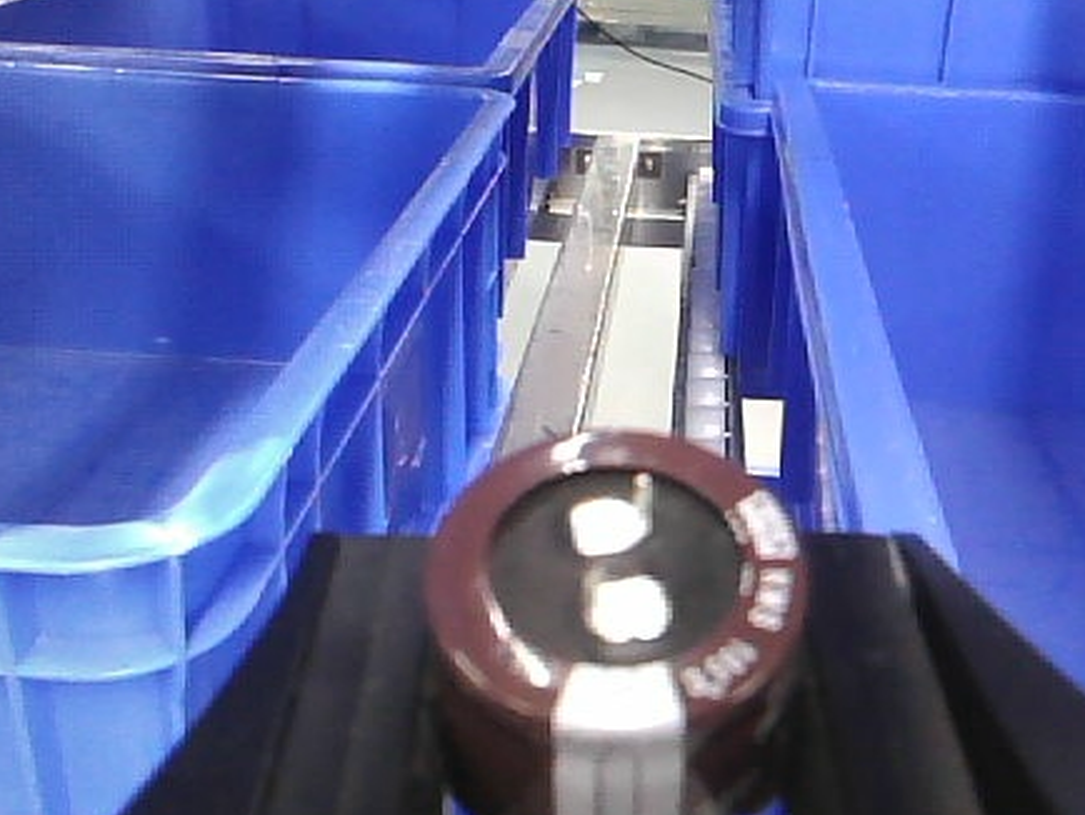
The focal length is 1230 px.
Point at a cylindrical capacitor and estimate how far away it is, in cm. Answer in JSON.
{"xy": [616, 588], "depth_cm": 9.3}
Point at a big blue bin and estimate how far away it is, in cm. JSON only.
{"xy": [158, 321], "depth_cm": 64.6}
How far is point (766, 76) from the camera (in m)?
0.59
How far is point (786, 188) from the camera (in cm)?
45.3
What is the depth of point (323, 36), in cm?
99.9
